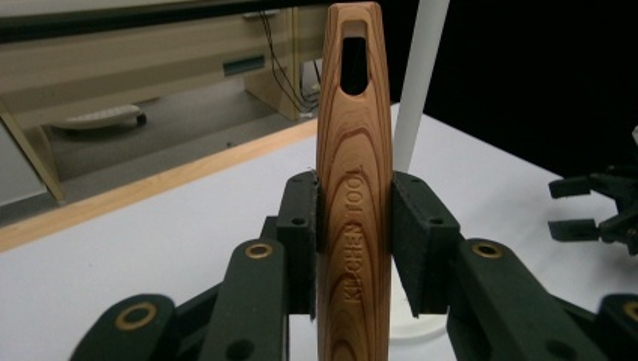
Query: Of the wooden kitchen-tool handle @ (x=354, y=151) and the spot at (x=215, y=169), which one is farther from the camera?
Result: The spot at (x=215, y=169)
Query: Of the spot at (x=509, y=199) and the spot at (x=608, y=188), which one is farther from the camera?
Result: The spot at (x=509, y=199)
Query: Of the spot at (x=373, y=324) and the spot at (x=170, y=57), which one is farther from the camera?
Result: The spot at (x=170, y=57)
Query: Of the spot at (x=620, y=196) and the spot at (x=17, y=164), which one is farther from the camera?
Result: The spot at (x=17, y=164)
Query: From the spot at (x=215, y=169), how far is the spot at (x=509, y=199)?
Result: 17.5 inches
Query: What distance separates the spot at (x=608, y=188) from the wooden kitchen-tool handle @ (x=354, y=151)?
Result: 16.6 inches
